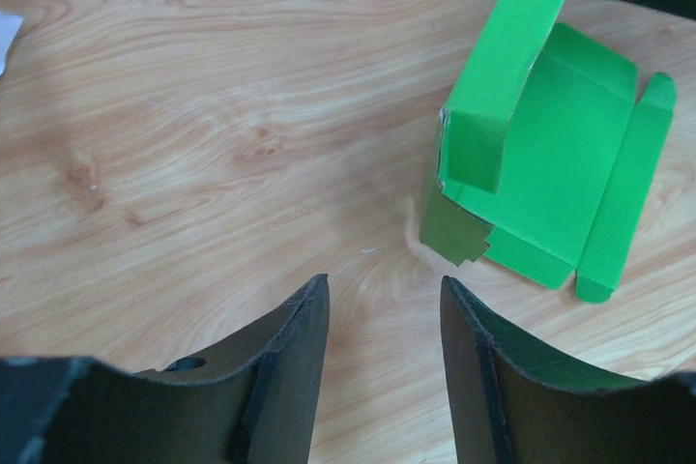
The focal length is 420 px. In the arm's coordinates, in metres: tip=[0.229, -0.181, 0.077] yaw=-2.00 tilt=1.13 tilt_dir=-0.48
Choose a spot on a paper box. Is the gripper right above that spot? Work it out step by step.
Paper box: pixel (550, 164)
Spot straight below the gripper: (367, 300)
Error right in the image ≈ 0.102 m
Error up in the image ≈ 0.078 m
Image right, in the arm's axes = (cos(yaw), sin(yaw)) = (cos(-2.00), sin(-2.00)) = (-0.416, -0.909)
Image up, in the arm's axes = (-sin(yaw), cos(yaw)) = (0.909, -0.416)
Move = error right × image right + error up × image up = 0.102 × (-0.416, -0.909) + 0.078 × (0.909, -0.416) = (0.028, -0.125) m
Target = tip + move = (0.229, -0.181) + (0.028, -0.125) = (0.257, -0.306) m
Distance to move = √(0.028² + (-0.125)²) = 0.128 m
Lined up (within 0.02 m)? 0.128 ≥ 0.02, so no
